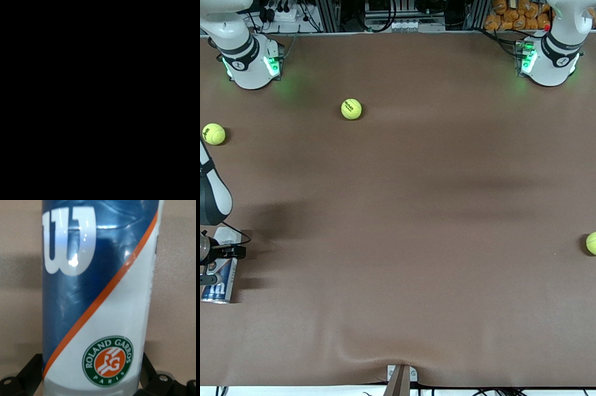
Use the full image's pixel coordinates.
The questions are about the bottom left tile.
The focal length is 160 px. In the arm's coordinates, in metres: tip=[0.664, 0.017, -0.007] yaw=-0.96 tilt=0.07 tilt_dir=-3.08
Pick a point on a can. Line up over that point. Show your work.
Can: pixel (96, 298)
Spot straight below the gripper: (91, 356)
Offset right in the picture ≈ 0.011 m
Offset up in the picture ≈ 0.074 m
Picture right, in the arm's axes = (cos(yaw), sin(yaw)) = (cos(-0.96), sin(-0.96)) = (0.574, -0.819)
Picture up, in the arm's axes = (-sin(yaw), cos(yaw)) = (0.819, 0.574)
Move = offset right × picture right + offset up × picture up = 0.011 × (0.574, -0.819) + 0.074 × (0.819, 0.574) = (0.067, 0.033) m
Target = tip + move = (0.664, 0.017) + (0.067, 0.033) = (0.731, 0.050) m
Length of the move = √(0.067² + 0.033²) = 0.075 m
Lined up already (within 0.02 m)? 0.075 ≥ 0.02, so no
